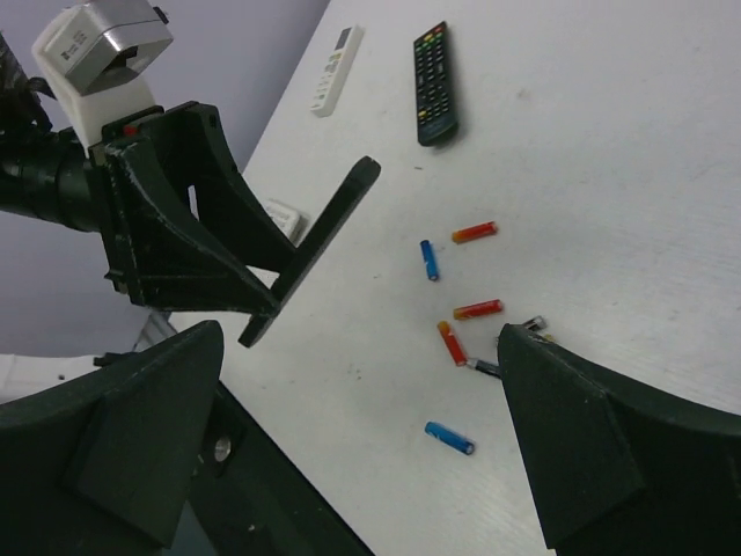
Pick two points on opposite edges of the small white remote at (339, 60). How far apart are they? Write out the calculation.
Physical size ≈ 15.1 cm
Edges: (318, 115), (354, 25)
Size in the image = √((354 - 318)² + (115 - 25)²) = 97 px
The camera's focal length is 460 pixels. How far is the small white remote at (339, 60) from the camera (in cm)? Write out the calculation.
Depth = focal length · physical size / size in the image = 460 · 15.1 / 97 = 71.6 cm
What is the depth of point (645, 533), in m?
0.074
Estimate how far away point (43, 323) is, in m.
0.726
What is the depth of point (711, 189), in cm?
31.2
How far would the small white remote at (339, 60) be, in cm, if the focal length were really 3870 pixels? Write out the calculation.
Depth = focal length · physical size / size in the image = 3870 · 15.1 / 97 = 602.4 cm
